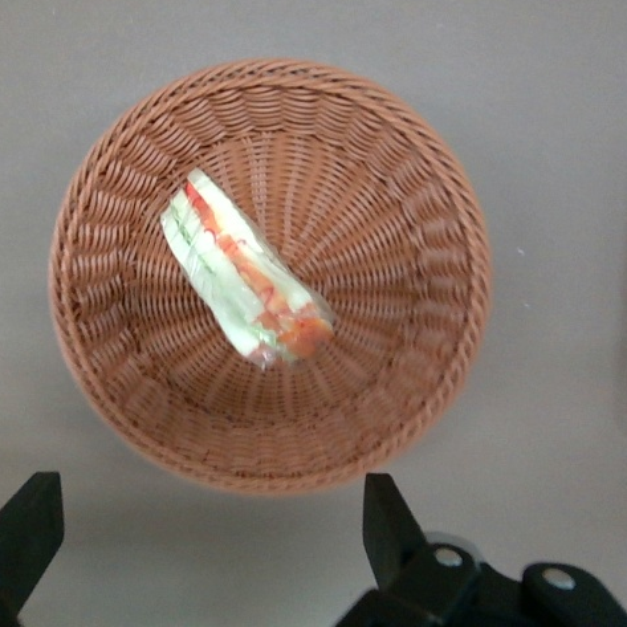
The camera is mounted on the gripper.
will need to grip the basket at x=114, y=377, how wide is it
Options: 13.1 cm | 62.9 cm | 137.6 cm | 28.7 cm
28.7 cm
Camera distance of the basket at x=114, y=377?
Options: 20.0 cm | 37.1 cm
37.1 cm
